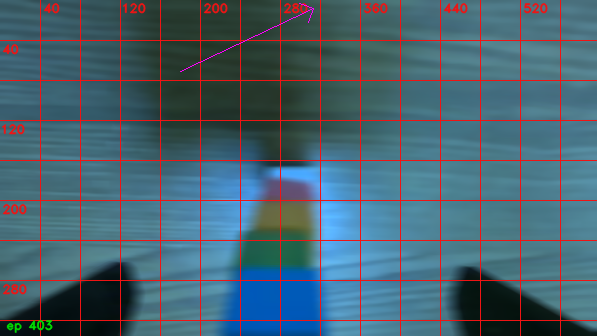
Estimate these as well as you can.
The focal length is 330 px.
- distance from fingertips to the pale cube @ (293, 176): 8.8 centimetres.
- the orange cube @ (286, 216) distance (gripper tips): 3.7 centimetres.
